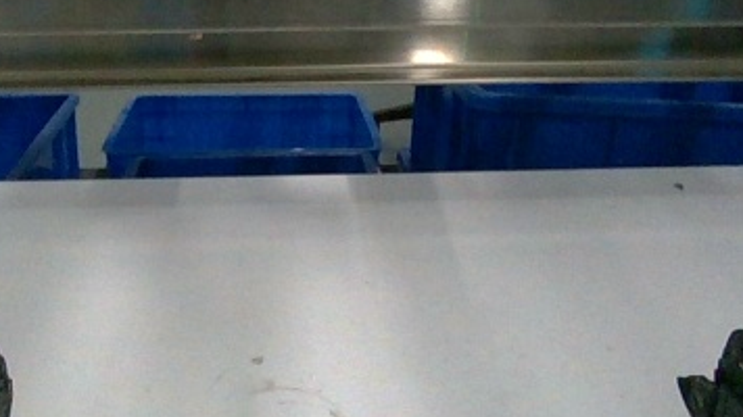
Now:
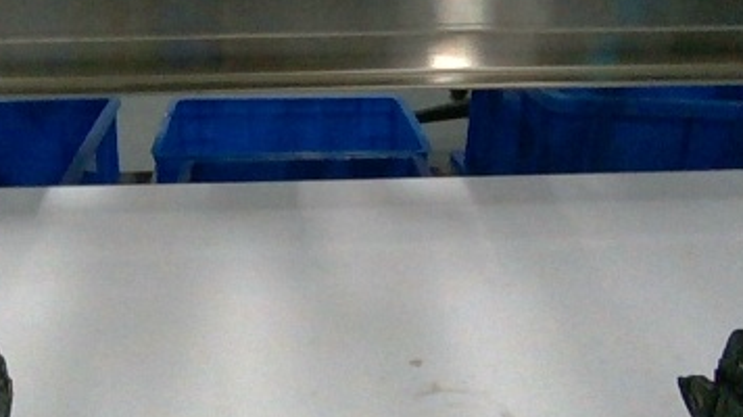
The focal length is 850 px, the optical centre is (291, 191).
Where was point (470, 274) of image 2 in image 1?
[333, 271]
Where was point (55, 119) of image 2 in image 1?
[15, 116]
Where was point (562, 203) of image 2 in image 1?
[443, 200]
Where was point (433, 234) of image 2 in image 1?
[305, 231]
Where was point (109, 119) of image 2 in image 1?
[67, 115]
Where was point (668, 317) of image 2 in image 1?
[522, 316]
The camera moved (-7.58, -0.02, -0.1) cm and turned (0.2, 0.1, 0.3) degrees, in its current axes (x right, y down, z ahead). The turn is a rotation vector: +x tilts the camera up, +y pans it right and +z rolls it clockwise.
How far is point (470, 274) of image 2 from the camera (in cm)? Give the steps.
Match in image 1: (333, 271)
Lens distortion: small
With the camera's turn undone = (333, 271) rotated by (-0.2, -0.1, -0.3) degrees = (332, 274)
Shift in x = 332 - 470 = -138 px
Pixels from centre = 332 - 291 = 41 px
Depth = (focal length × move right - pixels from centre × move ahead) / shift = (850 × (-7.58) - 41 × (-0.1)) / (-138) = (-6443 - (-4.1)) / (-138) = -6438.9 / (-138) = 46.7 cm
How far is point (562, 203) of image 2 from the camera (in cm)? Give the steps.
Match in image 1: (443, 200)
Lens distortion: small
With the camera's turn undone = (443, 200) rotated by (-0.2, -0.1, -0.3) degrees = (442, 202)
Shift in x = 442 - 562 = -120 px
Pixels from centre = 442 - 291 = 151 px
Depth = (focal length × move right - pixels from centre × move ahead) / shift = (850 × (-7.58) - 151 × (-0.1)) / (-120) = (-6443 - (-15.1)) / (-120) = -6427.9 / (-120) = 53.6 cm
